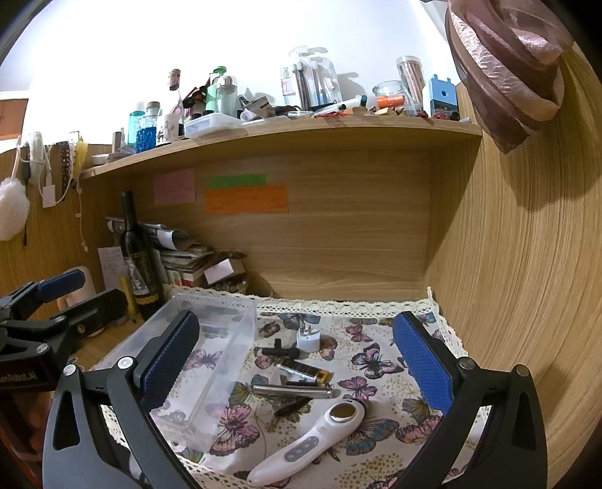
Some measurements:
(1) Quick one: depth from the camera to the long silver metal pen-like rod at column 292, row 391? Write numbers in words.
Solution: Two hundred sixty-seven millimetres.
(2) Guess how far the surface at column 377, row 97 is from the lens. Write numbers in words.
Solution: Two hundred sixty-one millimetres.
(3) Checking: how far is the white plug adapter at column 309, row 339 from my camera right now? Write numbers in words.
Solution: Three hundred fifty-six millimetres.
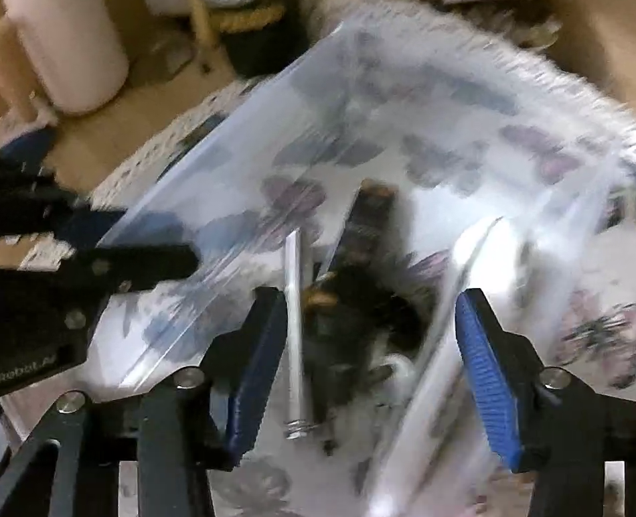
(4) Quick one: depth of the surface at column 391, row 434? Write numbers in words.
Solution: One hundred fifty-four millimetres.
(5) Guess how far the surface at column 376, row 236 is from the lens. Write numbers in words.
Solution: Two hundred five millimetres.
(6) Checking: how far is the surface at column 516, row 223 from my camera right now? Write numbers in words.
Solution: Two hundred sixteen millimetres.
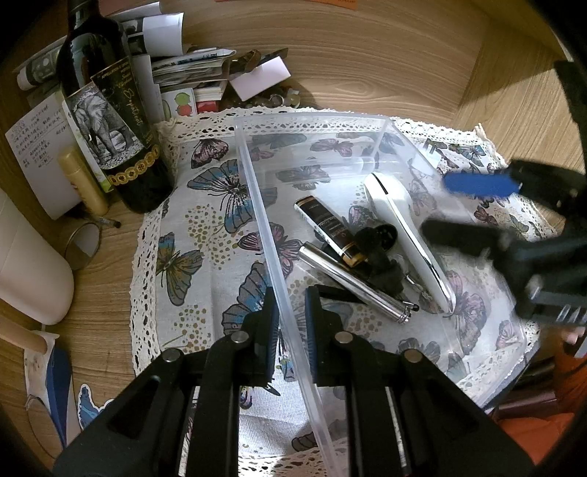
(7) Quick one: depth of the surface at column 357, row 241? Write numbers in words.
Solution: One hundred seventy-five millimetres.
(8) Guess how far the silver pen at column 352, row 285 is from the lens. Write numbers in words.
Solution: One hundred sixty-five millimetres.
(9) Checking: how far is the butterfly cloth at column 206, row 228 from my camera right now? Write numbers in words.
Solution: One hundred ninety-nine millimetres.
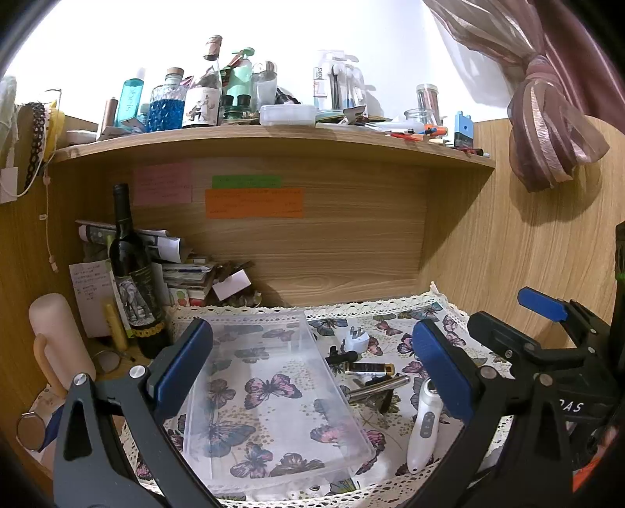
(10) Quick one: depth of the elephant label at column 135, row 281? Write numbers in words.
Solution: Two hundred eighty-seven millimetres.
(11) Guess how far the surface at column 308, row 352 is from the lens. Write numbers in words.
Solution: Three hundred fifty-two millimetres.
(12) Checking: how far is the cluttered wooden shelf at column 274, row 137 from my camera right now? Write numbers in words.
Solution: Two hundred sixty-two millimetres.
